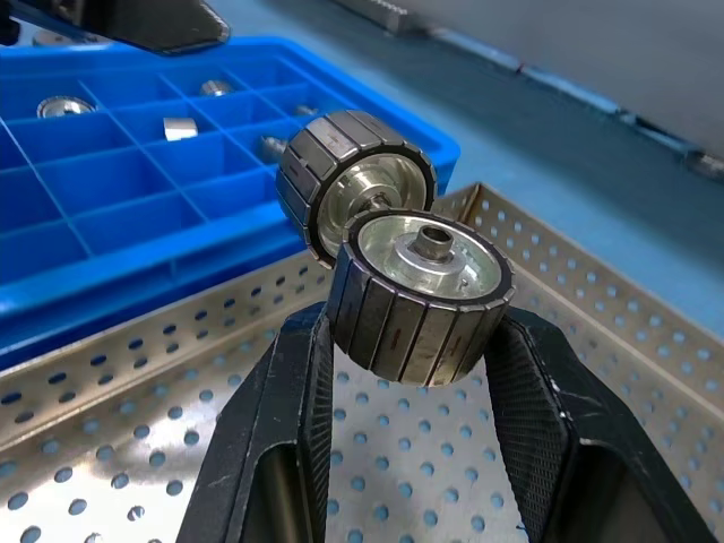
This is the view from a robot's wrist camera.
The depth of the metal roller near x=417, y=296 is 7.7 centimeters.
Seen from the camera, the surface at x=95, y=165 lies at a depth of 25.1 centimeters.
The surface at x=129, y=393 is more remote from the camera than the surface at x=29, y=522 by 3.9 centimeters.
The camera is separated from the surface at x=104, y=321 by 17.7 centimeters.
